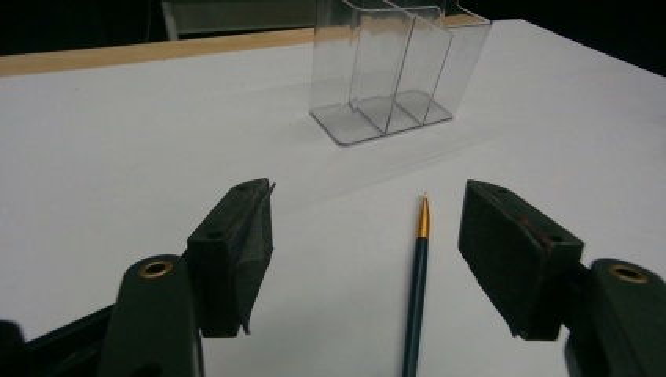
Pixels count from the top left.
Q: Of the spot at x=233, y=220 and the pencil, which is a longer way from the camera? Tell me briefly.
A: The pencil.
